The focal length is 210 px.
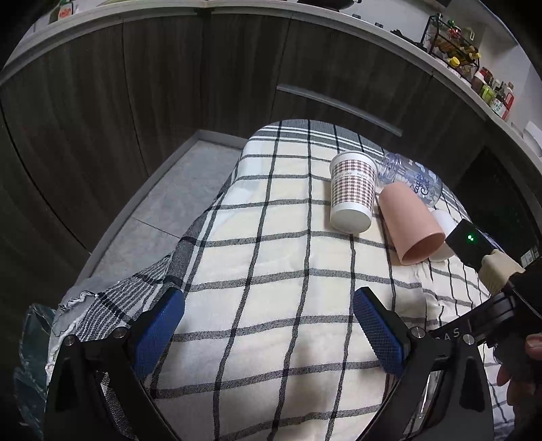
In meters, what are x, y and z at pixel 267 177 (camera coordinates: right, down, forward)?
(-0.003, -0.075, 0.289)

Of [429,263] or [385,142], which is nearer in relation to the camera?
[429,263]

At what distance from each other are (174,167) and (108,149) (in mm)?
475

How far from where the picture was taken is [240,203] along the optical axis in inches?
10.02

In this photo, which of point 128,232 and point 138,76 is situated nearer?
point 138,76

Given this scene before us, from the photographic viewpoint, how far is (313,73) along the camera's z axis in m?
0.65

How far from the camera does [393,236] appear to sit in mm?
242

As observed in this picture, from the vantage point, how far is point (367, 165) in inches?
9.46

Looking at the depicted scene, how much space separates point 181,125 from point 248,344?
0.98m

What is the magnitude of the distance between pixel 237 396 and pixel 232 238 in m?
0.16

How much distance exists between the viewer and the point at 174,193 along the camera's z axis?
856 mm

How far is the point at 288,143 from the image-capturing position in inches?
13.84

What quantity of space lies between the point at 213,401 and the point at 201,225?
17.9 centimetres

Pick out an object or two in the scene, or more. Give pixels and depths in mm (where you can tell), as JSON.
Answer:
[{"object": "clear plastic bottle", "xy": [411, 176]}, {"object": "white cup", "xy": [443, 220], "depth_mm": 231}, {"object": "pink cup", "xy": [408, 224], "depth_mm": 216}, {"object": "patterned paper cup", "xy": [354, 192], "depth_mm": 225}]

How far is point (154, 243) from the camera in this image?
2.342ft

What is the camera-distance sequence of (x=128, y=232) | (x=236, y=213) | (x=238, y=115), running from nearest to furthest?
(x=236, y=213)
(x=128, y=232)
(x=238, y=115)

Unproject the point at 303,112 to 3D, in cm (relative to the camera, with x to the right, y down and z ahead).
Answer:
(15.3, -52.0, 80.5)

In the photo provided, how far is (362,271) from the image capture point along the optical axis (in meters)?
0.23
